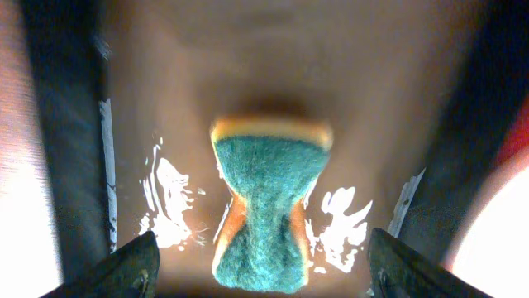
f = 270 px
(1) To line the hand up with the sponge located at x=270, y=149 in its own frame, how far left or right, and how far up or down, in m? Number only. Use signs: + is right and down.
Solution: [0.003, -0.021]
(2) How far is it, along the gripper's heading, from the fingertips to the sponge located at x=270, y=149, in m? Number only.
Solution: 0.034
